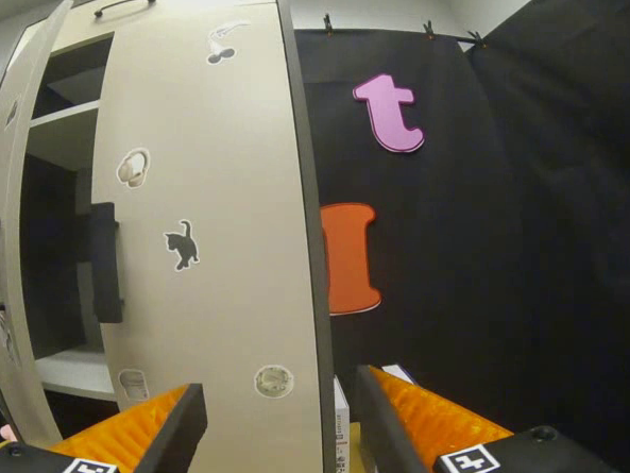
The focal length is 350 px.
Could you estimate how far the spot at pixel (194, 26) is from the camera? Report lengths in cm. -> 37.1 cm.
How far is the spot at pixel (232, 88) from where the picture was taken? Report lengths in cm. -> 36.0 cm.
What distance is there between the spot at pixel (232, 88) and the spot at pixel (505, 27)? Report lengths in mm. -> 1090 mm.
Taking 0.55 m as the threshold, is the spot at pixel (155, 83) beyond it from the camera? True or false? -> False.
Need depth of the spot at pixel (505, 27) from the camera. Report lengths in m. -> 0.820 m.
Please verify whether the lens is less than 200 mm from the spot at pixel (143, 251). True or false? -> False.
